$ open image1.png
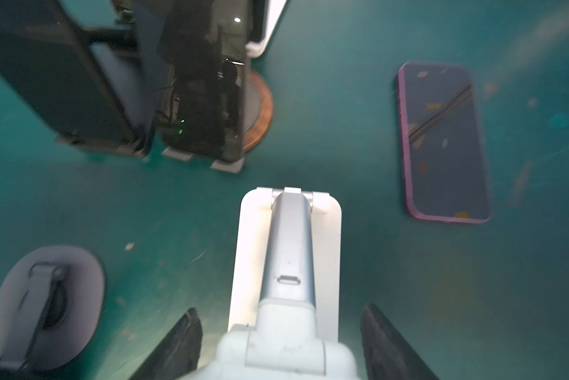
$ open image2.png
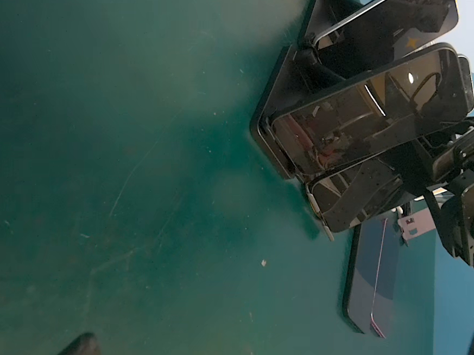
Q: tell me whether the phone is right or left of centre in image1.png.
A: right
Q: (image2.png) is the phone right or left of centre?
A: right
